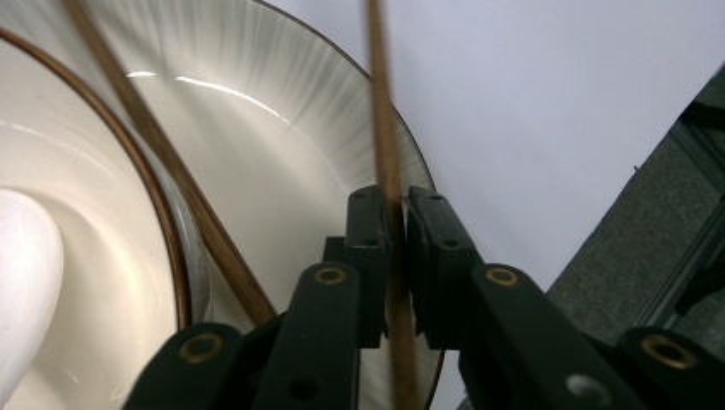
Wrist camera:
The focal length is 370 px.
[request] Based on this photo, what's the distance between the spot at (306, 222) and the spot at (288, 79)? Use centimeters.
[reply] 4.8cm
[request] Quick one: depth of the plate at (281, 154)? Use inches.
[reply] 5.0in
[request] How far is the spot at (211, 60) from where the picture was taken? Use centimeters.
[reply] 12.3cm
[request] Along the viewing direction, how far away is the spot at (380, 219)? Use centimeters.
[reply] 8.7cm
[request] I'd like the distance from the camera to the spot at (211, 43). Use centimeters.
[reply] 12.1cm
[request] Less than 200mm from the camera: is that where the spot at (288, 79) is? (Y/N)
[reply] Y
